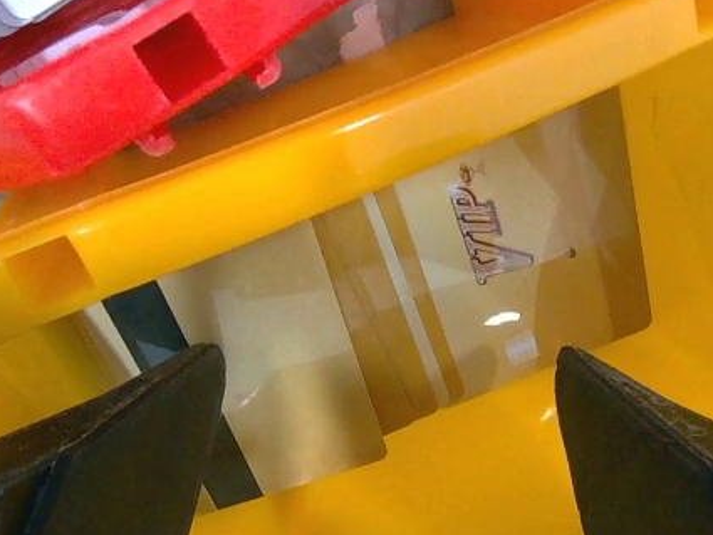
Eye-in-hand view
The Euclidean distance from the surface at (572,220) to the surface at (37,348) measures 0.136 m.
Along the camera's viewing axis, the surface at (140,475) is 0.103 m out.
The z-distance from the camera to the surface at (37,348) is 0.137 m.
